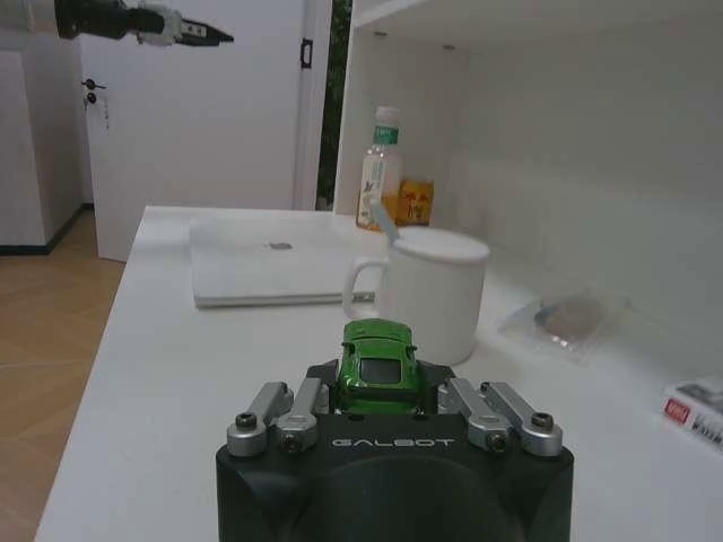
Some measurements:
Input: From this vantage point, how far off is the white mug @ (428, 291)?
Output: 341 mm
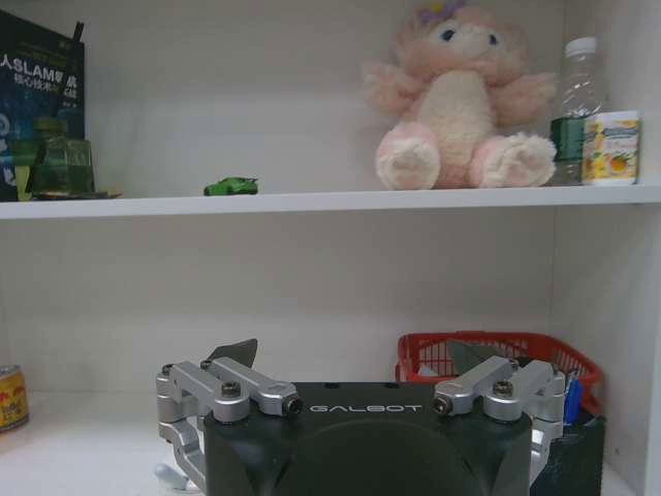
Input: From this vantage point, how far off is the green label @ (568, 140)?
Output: 493 mm
